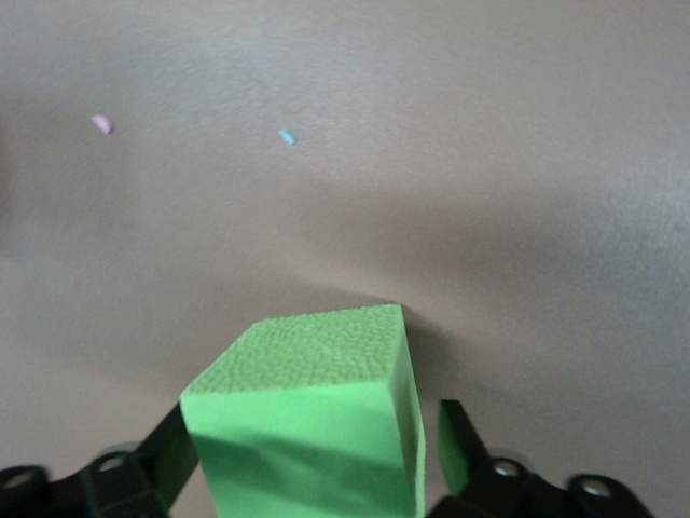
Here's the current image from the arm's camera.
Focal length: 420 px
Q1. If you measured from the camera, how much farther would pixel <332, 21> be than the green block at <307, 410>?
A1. 33 mm

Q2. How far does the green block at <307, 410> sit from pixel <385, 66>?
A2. 114 mm

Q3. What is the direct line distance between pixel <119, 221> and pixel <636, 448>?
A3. 224 mm

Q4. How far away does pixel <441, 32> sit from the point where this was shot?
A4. 138 mm

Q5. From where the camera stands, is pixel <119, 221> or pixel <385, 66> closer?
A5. pixel <385, 66>

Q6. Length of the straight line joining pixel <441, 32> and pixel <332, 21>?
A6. 37 mm

